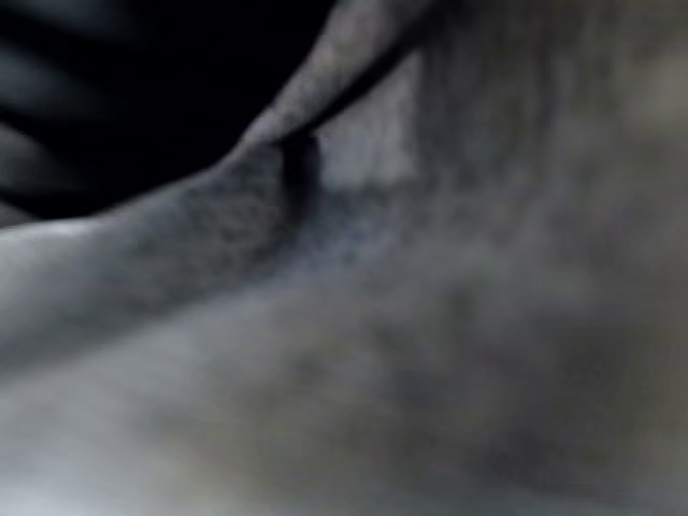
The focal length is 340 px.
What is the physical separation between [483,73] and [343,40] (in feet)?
0.095

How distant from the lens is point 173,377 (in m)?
0.055

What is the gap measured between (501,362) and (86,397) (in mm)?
61

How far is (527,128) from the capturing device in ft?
0.146

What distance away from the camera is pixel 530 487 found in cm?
3.7

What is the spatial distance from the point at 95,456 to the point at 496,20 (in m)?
0.082

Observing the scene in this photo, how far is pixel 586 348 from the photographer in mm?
39

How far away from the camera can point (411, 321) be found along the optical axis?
0.167 ft

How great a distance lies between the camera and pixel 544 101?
0.043 metres

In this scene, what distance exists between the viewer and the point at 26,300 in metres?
0.066

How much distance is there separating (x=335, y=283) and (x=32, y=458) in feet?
0.157

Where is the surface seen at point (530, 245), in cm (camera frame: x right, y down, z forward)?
(2.2, -0.3, 3.6)

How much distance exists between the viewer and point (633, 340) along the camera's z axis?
41 mm

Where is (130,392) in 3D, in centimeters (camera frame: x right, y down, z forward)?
(-3.1, 1.9, 5.3)
